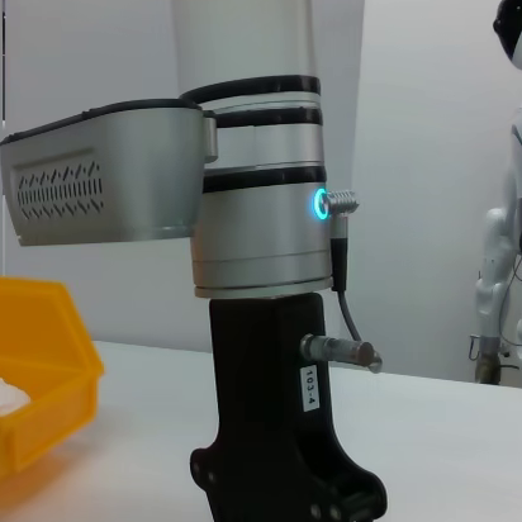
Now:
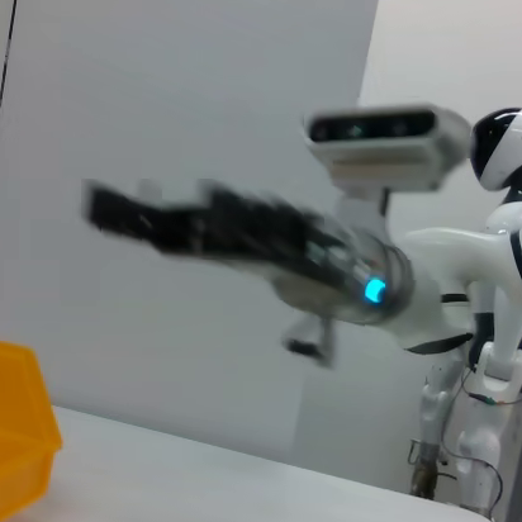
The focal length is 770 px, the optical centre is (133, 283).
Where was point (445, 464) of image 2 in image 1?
[507, 355]
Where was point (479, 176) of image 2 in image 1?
[511, 55]
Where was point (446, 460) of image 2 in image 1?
[508, 351]
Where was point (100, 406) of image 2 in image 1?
[144, 335]
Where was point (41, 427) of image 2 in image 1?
[81, 355]
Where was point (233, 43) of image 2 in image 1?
out of view
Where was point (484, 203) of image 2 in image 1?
[521, 84]
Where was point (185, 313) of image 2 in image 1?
hidden
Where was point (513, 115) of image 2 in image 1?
out of view
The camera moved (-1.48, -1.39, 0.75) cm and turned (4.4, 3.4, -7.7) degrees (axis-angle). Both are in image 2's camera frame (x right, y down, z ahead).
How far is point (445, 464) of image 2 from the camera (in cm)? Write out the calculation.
In image 1: (507, 355)
Lens distortion: small
With the camera's turn undone = (507, 355) rotated by (-4.4, -3.4, 7.7) degrees = (440, 458)
Disparity in y = 458 − 464 = -6 px, too small to triangulate
Depth by eye ≈ 220.9 cm
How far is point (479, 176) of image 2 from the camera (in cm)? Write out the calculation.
In image 1: (511, 55)
Lens distortion: small
With the camera's turn undone = (511, 55) rotated by (-4.4, -3.4, 7.7) degrees = (472, 170)
Disparity in x = 472 − 479 = -7 px, too small to triangulate
Depth by eye ≈ 197.2 cm
